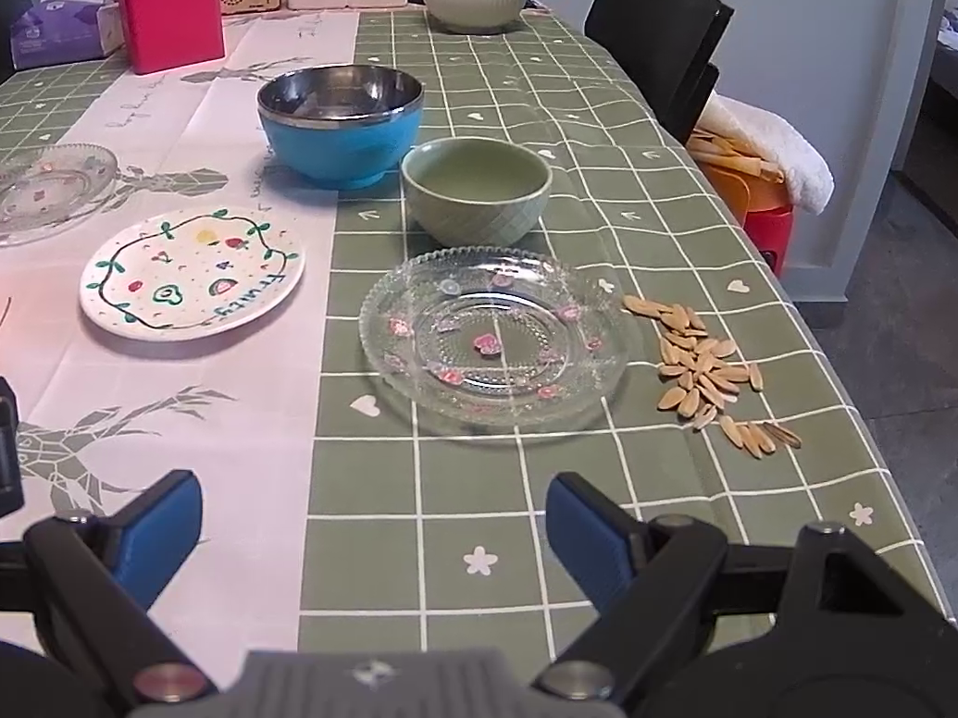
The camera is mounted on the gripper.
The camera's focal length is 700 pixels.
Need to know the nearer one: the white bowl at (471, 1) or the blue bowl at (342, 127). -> The blue bowl is closest.
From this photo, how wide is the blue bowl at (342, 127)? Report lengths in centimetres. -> It measures about 11.2 centimetres.
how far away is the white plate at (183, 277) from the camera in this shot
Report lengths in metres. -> The depth is 0.431 metres.
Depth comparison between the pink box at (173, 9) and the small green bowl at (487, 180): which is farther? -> My answer is the pink box.
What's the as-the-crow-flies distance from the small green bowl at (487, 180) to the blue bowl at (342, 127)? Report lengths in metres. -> roughly 0.108 metres
